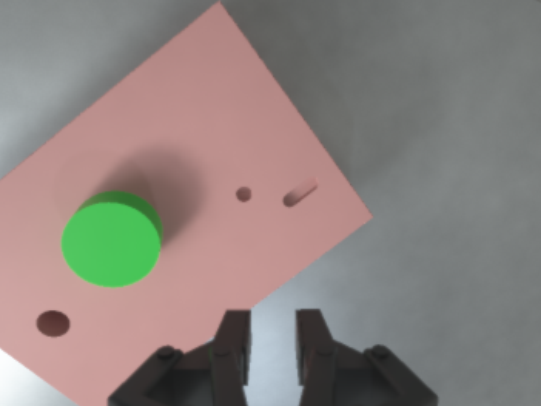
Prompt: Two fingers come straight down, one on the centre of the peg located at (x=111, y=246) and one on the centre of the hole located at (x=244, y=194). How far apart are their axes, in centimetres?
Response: 6.6 cm

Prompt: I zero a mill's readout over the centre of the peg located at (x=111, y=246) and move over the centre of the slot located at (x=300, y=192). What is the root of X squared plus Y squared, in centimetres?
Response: 9.5 cm

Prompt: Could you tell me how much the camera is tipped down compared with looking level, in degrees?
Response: 68°

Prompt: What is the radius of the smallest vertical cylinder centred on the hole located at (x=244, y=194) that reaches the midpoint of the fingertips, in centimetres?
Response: 1.8 cm

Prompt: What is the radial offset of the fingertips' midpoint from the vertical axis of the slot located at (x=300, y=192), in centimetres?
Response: 3.3 cm

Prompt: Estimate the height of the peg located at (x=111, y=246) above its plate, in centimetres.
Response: 1.7 cm

